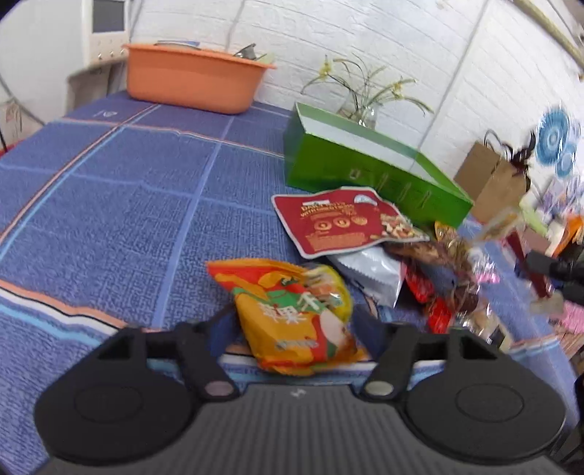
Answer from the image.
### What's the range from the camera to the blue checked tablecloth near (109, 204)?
190 mm

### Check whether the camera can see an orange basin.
yes

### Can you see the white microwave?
no

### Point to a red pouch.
(339, 223)

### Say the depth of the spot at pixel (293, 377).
139 mm

